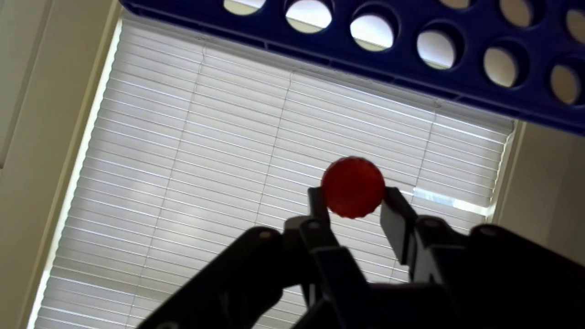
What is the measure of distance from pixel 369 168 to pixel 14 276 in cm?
80.9

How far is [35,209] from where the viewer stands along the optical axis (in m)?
0.671

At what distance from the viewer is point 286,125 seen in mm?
725

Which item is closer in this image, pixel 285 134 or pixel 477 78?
pixel 477 78

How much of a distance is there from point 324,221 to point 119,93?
0.702 metres

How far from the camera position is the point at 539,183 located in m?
0.737

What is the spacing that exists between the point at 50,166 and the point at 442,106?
831 mm

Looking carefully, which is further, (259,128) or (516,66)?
(259,128)

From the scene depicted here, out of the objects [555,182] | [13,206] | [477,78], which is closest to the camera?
[477,78]

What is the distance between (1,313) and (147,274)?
0.281 m

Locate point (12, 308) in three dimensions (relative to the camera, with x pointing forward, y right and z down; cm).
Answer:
(66.6, -55.9, 28.1)

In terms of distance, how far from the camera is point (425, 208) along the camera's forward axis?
74.8 cm

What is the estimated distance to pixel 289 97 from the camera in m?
0.724

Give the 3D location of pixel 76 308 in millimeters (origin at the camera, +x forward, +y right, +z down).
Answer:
(692, -449, 293)

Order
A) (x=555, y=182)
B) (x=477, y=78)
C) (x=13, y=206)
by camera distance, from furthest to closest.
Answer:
(x=555, y=182)
(x=13, y=206)
(x=477, y=78)

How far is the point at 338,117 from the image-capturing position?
2.404 ft

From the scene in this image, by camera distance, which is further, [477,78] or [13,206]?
[13,206]

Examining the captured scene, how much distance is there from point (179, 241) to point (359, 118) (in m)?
0.469

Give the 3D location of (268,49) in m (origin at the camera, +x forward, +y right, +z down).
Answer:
(0.180, -0.014, -0.063)

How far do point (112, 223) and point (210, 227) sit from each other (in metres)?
0.200

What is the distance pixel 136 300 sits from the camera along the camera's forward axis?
0.703 metres

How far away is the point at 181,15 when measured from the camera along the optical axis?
0.170 meters

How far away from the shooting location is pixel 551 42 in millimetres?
173
